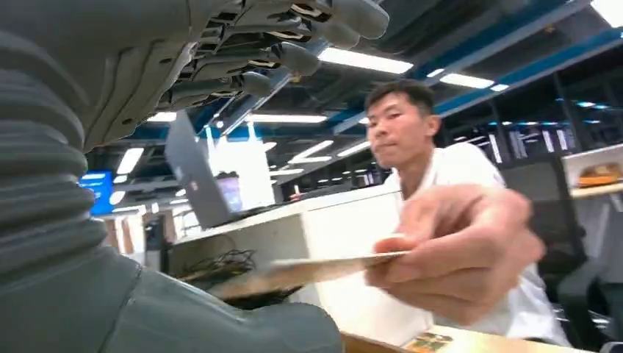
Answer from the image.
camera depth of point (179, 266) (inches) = 41.5
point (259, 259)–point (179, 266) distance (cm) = 36.2
